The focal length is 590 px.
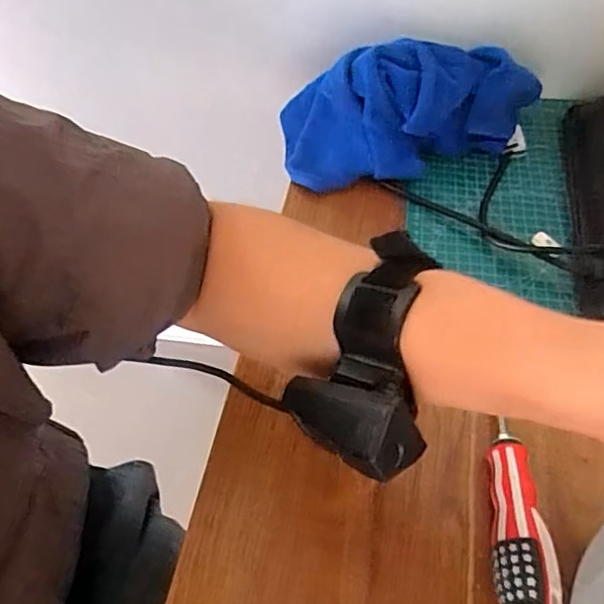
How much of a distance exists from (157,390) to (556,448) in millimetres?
499

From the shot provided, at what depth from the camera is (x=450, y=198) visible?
0.546 metres

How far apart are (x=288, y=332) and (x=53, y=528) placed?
248mm

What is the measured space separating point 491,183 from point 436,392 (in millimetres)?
349

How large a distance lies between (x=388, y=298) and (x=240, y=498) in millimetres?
186

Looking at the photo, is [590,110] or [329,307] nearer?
[329,307]

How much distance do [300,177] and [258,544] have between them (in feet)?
1.097

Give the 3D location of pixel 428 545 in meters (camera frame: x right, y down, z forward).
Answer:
(0.079, 0.152, 0.368)

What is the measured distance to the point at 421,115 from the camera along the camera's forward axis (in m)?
0.533

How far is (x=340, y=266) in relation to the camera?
11.59 inches

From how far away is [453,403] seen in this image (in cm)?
26.9

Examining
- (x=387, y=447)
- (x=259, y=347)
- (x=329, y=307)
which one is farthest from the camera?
(x=259, y=347)

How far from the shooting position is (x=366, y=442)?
9.76 inches

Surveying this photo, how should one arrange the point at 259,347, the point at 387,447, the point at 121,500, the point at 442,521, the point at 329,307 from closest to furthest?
the point at 387,447 → the point at 329,307 → the point at 259,347 → the point at 442,521 → the point at 121,500

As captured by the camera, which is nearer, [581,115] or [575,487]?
[575,487]

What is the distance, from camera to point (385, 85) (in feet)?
1.721

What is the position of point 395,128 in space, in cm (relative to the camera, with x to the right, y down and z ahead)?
(8.5, -15.8, 53.7)

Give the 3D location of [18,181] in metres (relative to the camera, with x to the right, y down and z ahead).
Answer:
(-0.126, -0.053, 0.262)

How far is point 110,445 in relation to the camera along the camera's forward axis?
0.724 meters

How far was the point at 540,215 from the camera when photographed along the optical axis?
0.535m

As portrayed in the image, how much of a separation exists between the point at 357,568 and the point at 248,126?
0.593 metres

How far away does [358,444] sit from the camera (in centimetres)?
24.9

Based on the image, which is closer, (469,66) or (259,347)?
(259,347)
